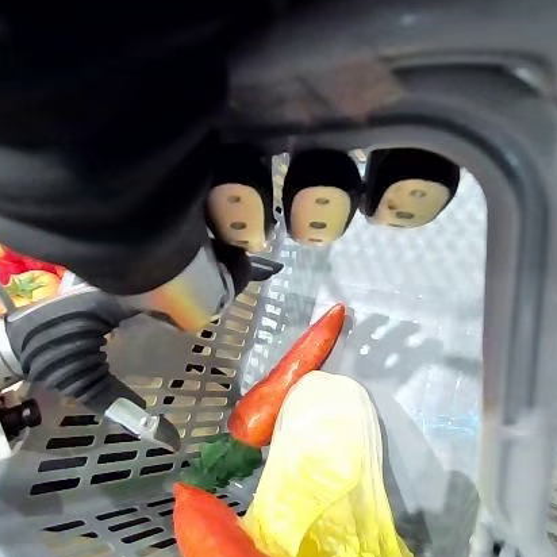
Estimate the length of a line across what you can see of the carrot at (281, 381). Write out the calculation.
Real size ≈ 13.9 cm
Edges: (241, 441), (330, 309)
Size in the image = √((330 - 241)² + (441 - 309)²) = 159 px
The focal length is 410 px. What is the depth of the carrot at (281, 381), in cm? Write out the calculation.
Depth = focal length · real size / size in the image = 410 · 13.9 / 159 = 35.8 cm
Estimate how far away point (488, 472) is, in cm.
10.8
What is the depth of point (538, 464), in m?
0.092
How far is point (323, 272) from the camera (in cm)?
42.4
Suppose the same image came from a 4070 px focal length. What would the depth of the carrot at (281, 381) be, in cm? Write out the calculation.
Depth = focal length · real size / size in the image = 4070 · 13.9 / 159 = 355.8 cm
